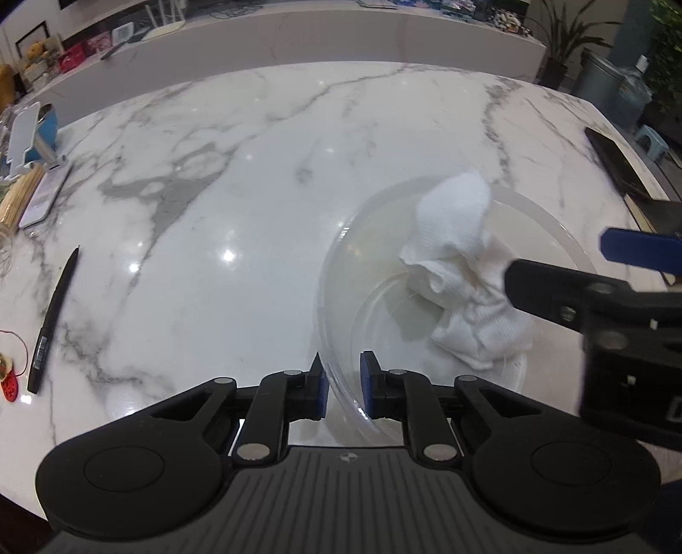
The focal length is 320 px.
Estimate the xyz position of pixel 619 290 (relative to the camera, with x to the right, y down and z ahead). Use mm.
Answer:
(71, 2, 60)

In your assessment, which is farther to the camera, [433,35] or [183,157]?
[433,35]

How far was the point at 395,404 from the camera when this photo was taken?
9.6 cm

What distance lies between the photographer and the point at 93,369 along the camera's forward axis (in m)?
0.173

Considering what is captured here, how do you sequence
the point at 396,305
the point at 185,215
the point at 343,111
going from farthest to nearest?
the point at 343,111 → the point at 185,215 → the point at 396,305

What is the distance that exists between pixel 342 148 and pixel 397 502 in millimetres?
294

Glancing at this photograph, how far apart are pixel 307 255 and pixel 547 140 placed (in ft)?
1.182

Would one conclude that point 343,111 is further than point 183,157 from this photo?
Yes

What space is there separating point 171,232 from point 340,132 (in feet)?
0.623

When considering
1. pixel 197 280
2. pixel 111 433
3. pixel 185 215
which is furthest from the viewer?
pixel 185 215

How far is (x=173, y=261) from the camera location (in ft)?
0.719

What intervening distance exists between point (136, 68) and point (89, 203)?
1.258 m

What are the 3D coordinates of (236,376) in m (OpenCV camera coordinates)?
(-0.068, 0.057, 0.182)

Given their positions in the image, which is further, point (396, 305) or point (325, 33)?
point (325, 33)

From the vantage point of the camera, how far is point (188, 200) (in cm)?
25.0

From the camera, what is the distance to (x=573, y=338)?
19.1cm

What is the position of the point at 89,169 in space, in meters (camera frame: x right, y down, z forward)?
(-0.321, -0.143, 0.279)

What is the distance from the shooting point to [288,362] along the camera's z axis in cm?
18.8

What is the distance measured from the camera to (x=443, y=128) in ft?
1.033

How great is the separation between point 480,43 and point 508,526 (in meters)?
1.632

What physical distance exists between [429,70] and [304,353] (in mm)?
456

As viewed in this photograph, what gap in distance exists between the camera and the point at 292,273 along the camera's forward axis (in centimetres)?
21.9

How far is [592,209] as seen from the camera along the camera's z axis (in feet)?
0.908
